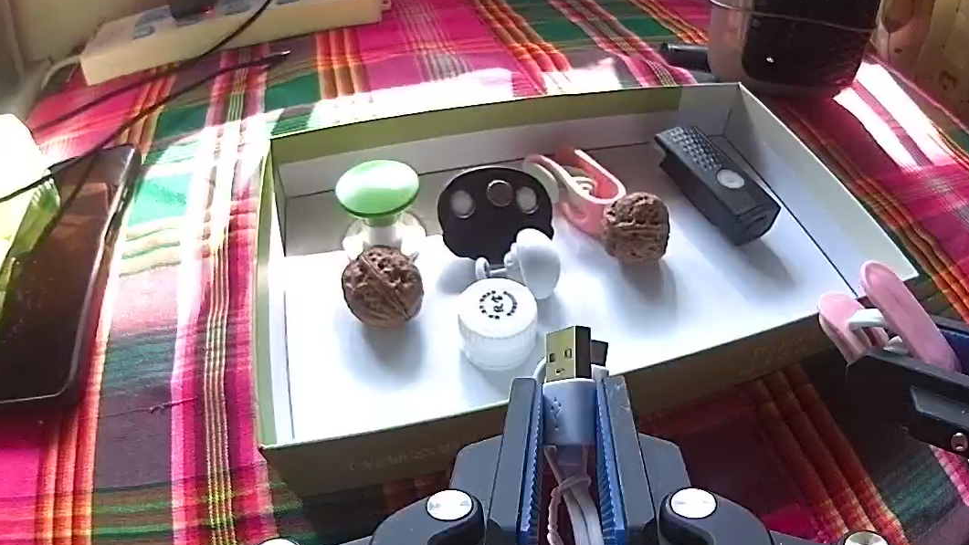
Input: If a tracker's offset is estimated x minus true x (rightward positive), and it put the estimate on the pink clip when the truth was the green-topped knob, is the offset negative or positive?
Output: positive
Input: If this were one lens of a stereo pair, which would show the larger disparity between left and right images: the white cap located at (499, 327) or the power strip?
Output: the white cap
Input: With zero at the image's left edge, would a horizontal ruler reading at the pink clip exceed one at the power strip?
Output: yes
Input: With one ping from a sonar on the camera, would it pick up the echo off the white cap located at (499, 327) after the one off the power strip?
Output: no
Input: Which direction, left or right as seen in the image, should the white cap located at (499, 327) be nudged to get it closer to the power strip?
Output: left
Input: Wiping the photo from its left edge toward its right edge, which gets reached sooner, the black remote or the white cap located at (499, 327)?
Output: the white cap
